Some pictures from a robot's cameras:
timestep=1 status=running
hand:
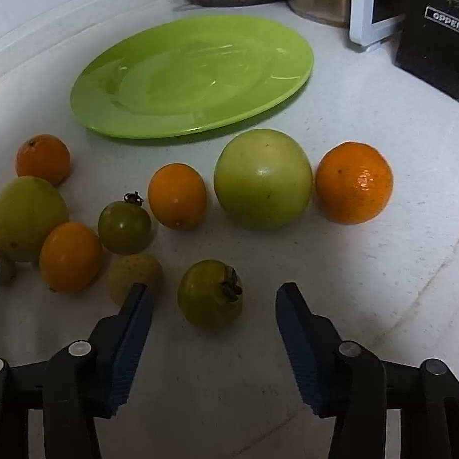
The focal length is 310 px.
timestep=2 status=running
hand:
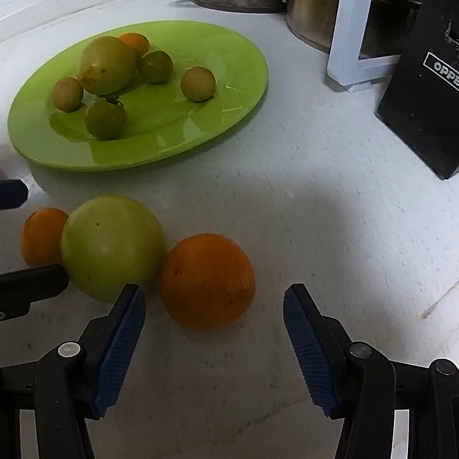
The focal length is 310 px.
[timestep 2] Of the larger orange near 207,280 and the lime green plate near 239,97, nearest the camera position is the larger orange.
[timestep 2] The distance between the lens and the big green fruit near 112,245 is 0.116 m.
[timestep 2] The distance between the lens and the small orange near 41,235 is 0.136 m.
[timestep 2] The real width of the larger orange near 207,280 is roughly 0.039 m.
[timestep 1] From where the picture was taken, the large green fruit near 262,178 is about 0.134 m away.
